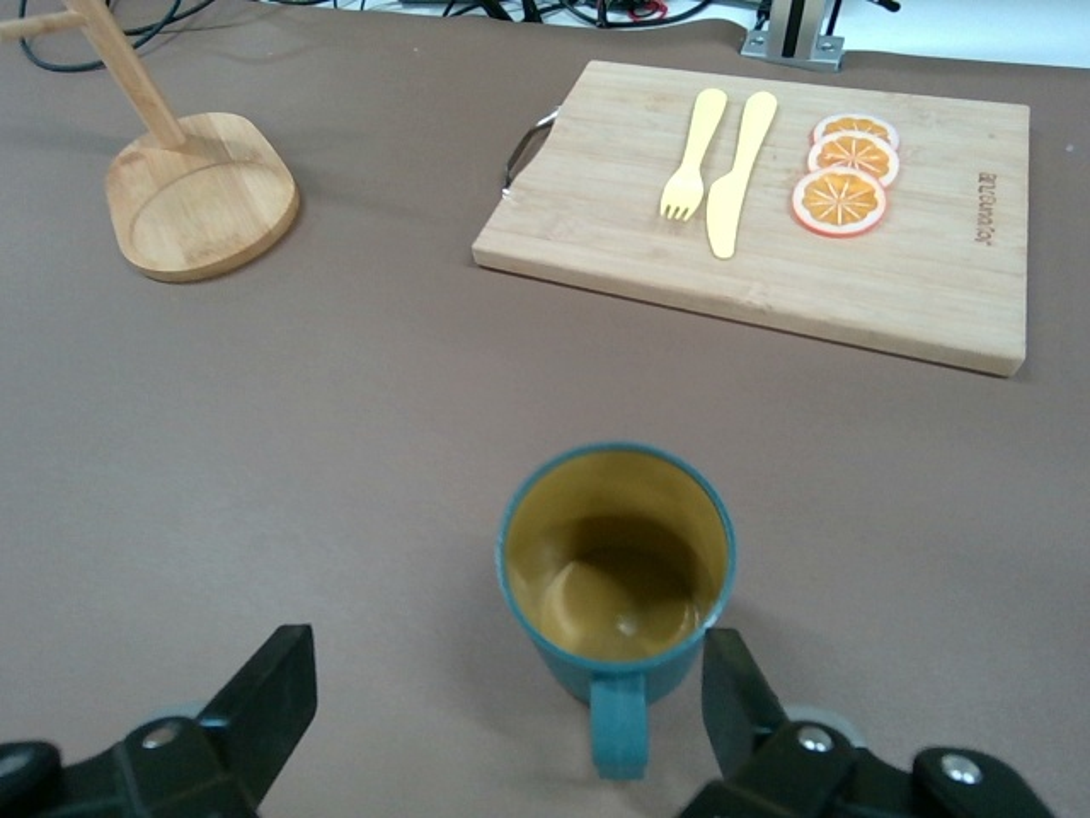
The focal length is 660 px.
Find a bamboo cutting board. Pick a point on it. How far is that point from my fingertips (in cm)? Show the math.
Where the fingertips would meet: pixel (508, 666), depth ≈ 16.4 cm
Bamboo cutting board: pixel (929, 288), depth ≈ 37.8 cm
Forward = object depth − fingertip depth = 37.8 − 16.4 = 21.4 cm
Right of the fingertips ≈ 22.9 cm
Down from the fingertips ≈ -13.6 cm
Distance = √(forward² + right² + down²) = √(21.4² + 22.9² + (-13.6)²) = 34.2 cm
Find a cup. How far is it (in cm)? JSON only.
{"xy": [615, 546], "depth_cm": 32.4}
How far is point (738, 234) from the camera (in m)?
0.419
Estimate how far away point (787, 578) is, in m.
0.311
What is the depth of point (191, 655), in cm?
32.1
